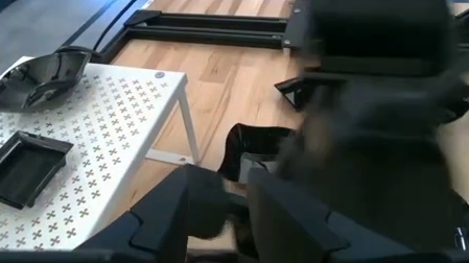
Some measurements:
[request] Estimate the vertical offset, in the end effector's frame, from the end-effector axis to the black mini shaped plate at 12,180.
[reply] Shift 7.0 cm down.
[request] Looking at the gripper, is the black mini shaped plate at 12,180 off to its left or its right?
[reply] The black mini shaped plate at 12,180? left.
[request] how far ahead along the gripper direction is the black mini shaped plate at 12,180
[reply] 12.8 cm from the fingertips.
